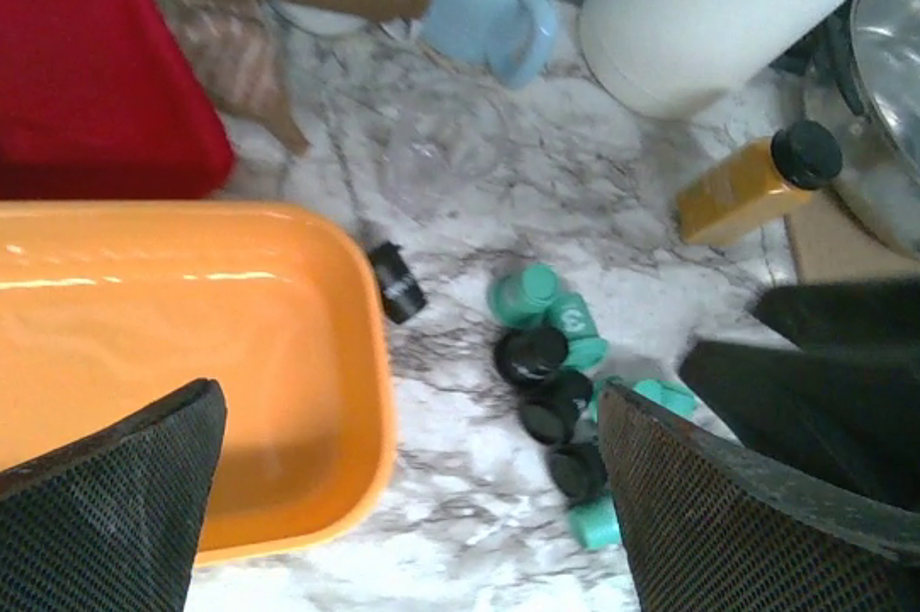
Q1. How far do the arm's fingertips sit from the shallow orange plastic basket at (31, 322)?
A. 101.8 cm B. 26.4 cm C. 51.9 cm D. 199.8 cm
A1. B

